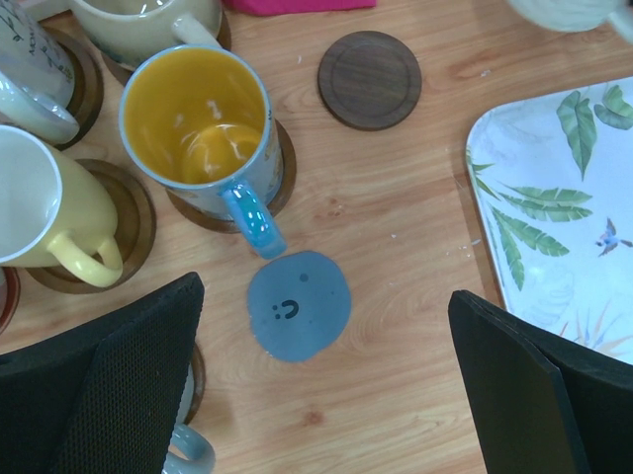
farther target (pixel (345, 181), pixel (535, 390)): Pixel (345, 181)
camera range to pixel (192, 119): 30 centimeters
estimated depth of pixel (66, 429): 7 centimeters
measured distance pixel (192, 119) to pixel (405, 279): 21 centimeters
